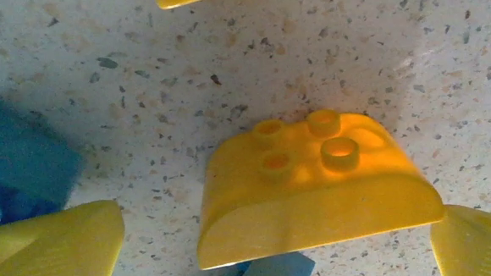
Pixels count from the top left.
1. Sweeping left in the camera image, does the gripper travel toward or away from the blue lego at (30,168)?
Toward
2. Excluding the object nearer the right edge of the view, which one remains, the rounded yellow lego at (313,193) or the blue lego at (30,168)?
The blue lego
